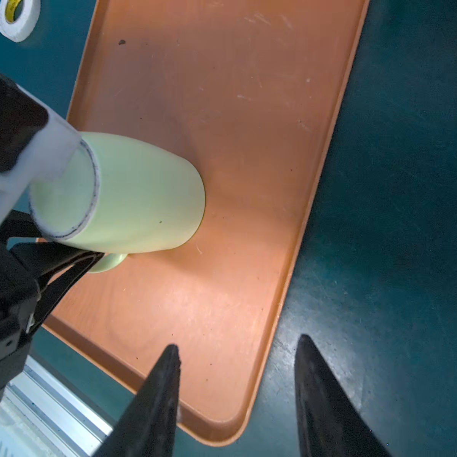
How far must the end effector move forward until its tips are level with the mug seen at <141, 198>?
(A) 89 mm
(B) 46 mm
(A)
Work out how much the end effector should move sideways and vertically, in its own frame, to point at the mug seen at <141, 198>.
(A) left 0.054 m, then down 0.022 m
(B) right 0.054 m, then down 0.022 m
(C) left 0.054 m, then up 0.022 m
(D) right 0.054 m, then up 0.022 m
(C)
